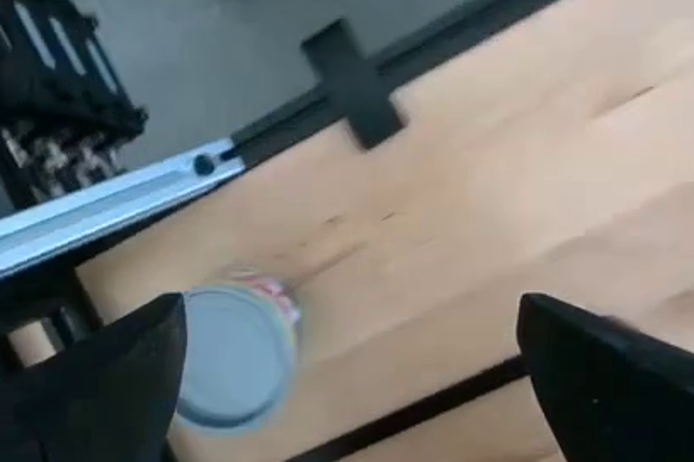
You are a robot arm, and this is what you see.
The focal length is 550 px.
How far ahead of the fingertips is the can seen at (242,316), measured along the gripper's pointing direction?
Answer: 11.4 centimeters.
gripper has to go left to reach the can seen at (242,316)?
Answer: Yes.
